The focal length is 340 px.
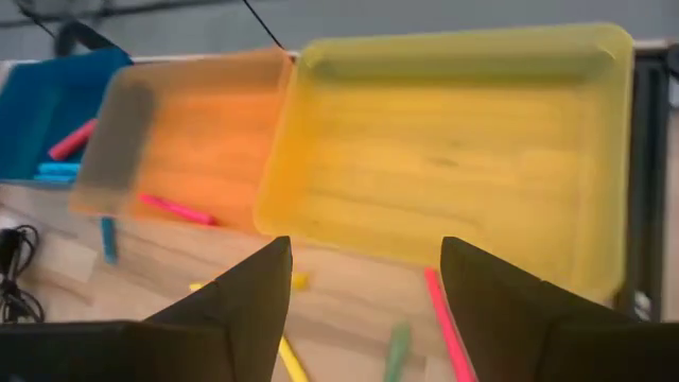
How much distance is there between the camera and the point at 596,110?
0.28 meters

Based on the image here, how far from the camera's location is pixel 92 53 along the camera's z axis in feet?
1.50

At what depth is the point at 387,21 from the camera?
1.36 m

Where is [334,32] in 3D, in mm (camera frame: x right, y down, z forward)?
(-5, -673, 1432)

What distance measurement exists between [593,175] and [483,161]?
0.08 metres

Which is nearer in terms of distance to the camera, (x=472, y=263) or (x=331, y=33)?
(x=472, y=263)

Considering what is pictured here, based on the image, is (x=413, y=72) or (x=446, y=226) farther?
(x=413, y=72)

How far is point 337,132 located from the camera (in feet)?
1.20

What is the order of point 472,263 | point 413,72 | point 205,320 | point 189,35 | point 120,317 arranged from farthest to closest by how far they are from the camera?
point 189,35 > point 120,317 > point 413,72 > point 472,263 > point 205,320

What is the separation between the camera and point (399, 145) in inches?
13.19

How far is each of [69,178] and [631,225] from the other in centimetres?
64.9

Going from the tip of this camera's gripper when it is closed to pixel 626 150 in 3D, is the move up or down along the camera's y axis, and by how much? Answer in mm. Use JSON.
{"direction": "up", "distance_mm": 47}

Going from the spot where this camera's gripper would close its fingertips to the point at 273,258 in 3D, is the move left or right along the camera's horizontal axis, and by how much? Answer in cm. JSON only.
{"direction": "left", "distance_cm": 2.6}

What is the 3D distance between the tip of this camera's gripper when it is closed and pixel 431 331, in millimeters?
205

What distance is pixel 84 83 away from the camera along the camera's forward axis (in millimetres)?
542

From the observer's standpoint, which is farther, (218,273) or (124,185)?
(124,185)

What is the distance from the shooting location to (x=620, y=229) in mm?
214

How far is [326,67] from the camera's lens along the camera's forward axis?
35.2cm

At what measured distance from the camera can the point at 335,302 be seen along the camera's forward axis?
0.31 m

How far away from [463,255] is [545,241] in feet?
0.72

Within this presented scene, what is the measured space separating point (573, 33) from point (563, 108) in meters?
0.06

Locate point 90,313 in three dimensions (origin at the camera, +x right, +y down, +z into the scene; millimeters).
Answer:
(-303, 148, 420)

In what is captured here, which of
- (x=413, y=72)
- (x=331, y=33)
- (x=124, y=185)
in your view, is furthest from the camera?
(x=331, y=33)

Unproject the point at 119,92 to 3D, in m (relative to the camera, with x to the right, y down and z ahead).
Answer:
(-0.269, -0.125, 0.424)

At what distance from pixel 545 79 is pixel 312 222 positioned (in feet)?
0.81

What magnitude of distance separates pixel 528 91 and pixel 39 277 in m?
0.64

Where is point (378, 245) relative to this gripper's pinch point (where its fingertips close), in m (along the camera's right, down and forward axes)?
(0.028, 0.029, 0.205)
